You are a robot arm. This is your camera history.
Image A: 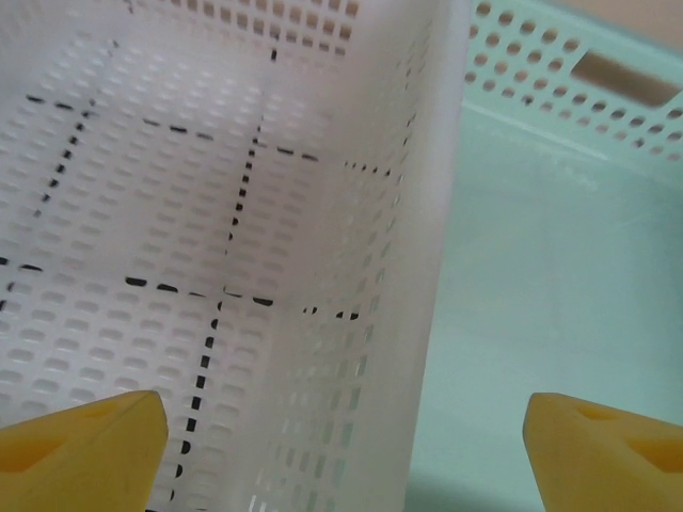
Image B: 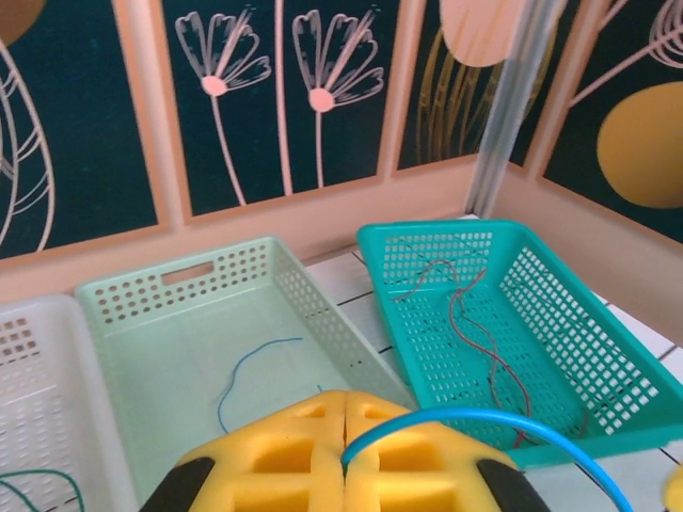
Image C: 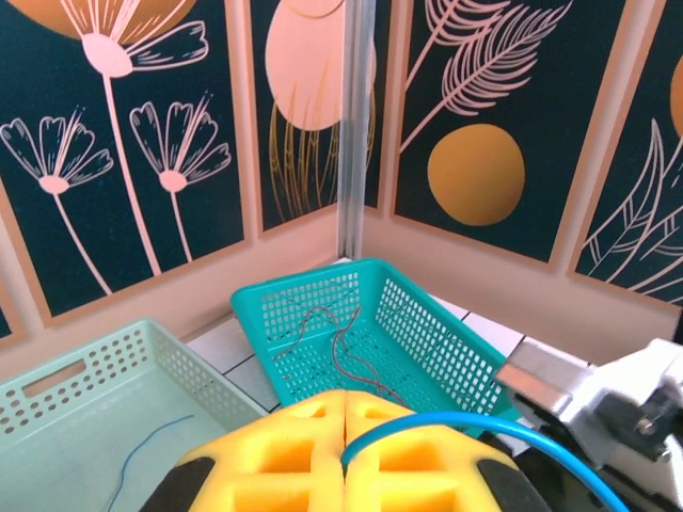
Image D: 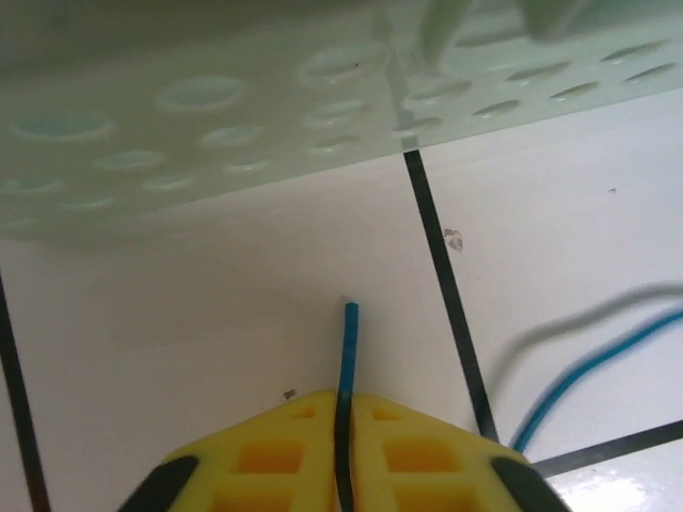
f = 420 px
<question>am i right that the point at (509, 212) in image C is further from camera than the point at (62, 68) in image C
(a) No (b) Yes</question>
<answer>(b) Yes</answer>
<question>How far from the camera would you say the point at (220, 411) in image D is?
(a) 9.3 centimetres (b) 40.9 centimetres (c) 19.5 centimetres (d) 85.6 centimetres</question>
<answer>(a) 9.3 centimetres</answer>
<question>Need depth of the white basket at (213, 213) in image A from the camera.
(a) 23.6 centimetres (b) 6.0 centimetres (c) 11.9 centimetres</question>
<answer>(a) 23.6 centimetres</answer>
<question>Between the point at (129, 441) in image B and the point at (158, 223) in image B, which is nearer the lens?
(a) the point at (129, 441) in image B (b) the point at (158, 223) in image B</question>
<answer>(a) the point at (129, 441) in image B</answer>
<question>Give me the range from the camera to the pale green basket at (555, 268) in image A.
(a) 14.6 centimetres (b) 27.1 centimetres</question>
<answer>(b) 27.1 centimetres</answer>
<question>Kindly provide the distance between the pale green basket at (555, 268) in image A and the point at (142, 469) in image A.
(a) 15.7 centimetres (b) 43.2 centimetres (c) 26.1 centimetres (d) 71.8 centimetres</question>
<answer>(c) 26.1 centimetres</answer>
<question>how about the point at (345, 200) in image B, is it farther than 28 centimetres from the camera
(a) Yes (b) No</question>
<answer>(a) Yes</answer>
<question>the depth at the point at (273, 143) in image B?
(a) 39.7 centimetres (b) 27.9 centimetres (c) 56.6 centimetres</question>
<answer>(c) 56.6 centimetres</answer>
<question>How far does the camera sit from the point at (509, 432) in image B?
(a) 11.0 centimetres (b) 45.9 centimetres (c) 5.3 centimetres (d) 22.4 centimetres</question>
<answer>(b) 45.9 centimetres</answer>
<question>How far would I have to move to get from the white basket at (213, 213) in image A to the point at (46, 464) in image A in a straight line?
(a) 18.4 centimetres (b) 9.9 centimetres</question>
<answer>(a) 18.4 centimetres</answer>
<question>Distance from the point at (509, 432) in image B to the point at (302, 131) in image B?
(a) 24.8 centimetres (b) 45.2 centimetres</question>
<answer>(b) 45.2 centimetres</answer>
